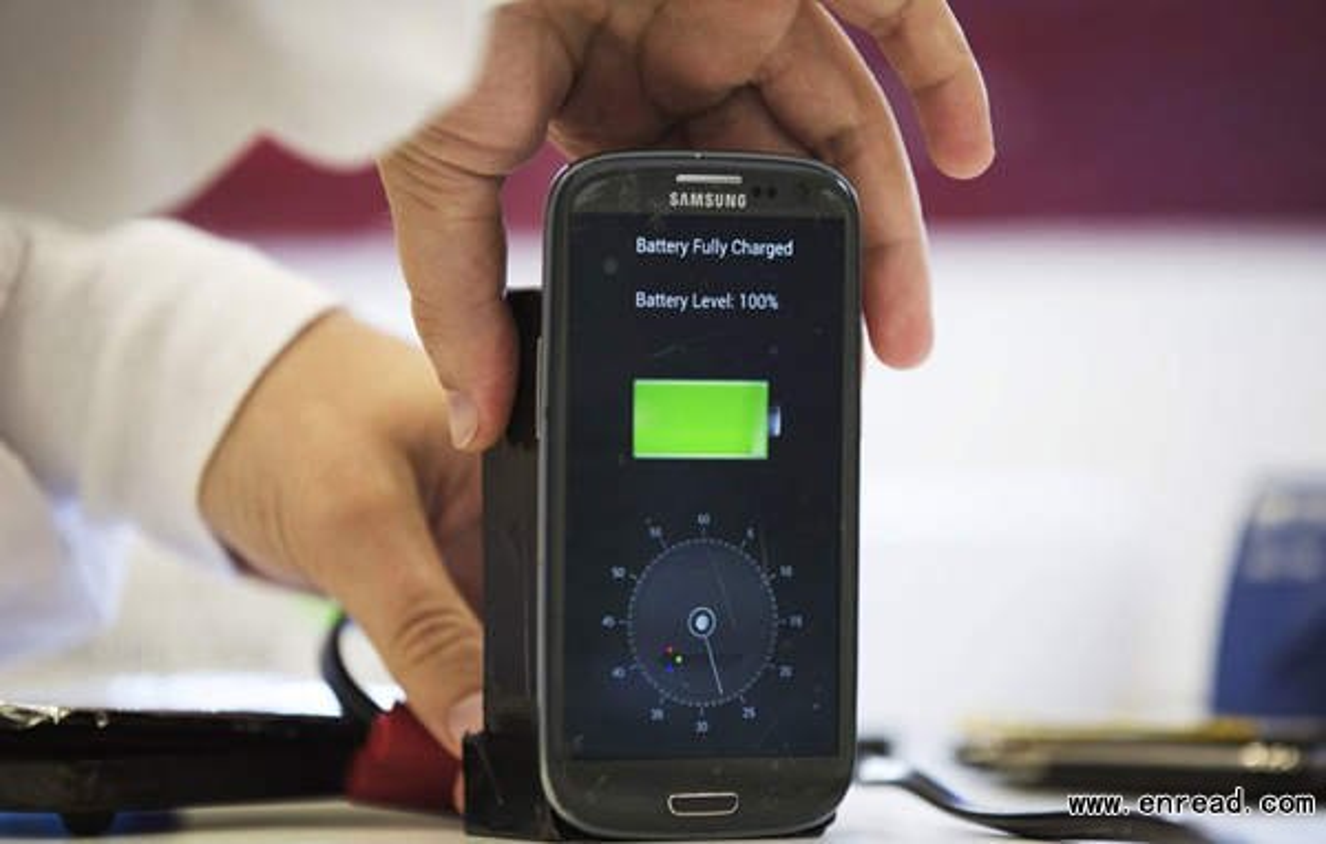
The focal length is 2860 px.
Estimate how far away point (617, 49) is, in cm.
59.9
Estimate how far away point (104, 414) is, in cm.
70.3
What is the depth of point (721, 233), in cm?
57.0
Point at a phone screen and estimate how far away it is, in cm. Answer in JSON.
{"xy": [703, 487], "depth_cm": 56.2}
